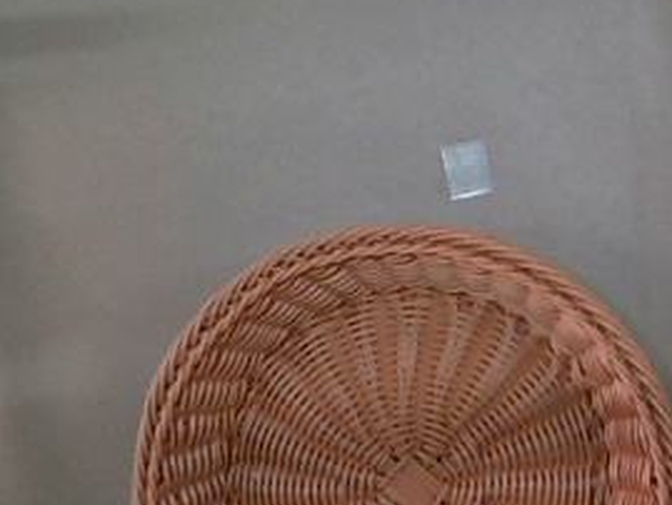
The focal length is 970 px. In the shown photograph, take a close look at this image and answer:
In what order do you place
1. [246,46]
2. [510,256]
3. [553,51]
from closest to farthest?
[510,256]
[553,51]
[246,46]

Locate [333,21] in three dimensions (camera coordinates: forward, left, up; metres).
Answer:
(0.568, -0.001, 0.127)

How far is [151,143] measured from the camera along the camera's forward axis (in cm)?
59.1

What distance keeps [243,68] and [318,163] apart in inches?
2.62

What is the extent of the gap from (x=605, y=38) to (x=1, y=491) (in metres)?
0.44

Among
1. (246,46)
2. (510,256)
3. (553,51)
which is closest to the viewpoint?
(510,256)

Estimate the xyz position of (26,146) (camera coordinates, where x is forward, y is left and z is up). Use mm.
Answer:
(606, 172, 57)

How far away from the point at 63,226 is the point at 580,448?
1.061ft

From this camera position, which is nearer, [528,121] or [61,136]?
[528,121]

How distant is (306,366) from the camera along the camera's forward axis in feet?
1.84

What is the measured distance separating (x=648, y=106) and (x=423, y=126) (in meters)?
0.13

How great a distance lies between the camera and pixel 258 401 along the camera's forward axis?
1.850 ft

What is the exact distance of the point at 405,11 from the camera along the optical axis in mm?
560

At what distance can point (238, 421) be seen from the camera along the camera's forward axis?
565mm

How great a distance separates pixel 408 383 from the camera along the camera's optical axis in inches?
21.63

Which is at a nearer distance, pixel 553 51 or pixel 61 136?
pixel 553 51

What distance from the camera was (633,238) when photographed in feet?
1.75

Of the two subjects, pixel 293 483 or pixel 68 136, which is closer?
pixel 293 483

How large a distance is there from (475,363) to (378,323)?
0.194 feet

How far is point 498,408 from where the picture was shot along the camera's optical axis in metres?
0.54

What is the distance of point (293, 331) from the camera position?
556 millimetres

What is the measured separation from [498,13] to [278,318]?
20.7cm

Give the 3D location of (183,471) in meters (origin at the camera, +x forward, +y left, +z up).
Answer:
(0.546, 0.082, -0.120)
